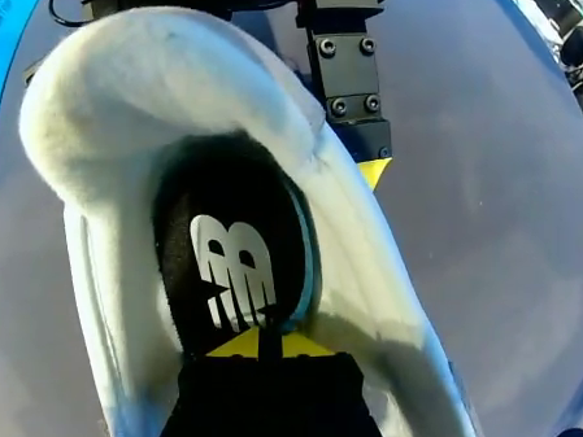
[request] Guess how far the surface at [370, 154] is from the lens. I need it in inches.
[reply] 3.4
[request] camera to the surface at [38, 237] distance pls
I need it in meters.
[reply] 0.137
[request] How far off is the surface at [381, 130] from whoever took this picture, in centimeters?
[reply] 8.3
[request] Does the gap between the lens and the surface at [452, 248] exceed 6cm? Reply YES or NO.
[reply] YES
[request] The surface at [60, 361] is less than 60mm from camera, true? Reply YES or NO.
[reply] NO
